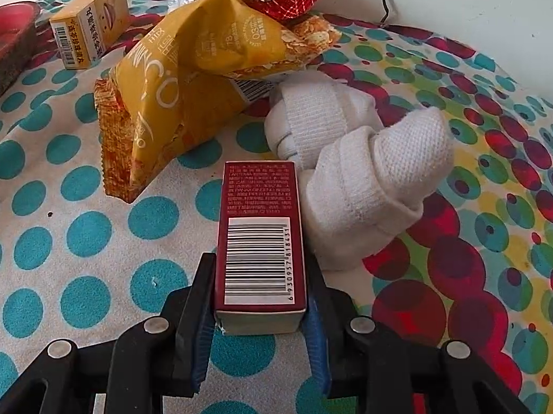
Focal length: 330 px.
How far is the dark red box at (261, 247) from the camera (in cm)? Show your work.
True size ≈ 2.8 cm
Opposite edges: (217, 247), (302, 247)
Apparent size = 302 − 217 = 85 px
Distance from the camera = focal length × true size / apparent size = 330 × 2.8 / 85 = 10.9 cm
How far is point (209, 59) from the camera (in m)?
0.128
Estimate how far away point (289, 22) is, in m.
0.128
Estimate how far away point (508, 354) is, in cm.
9.7
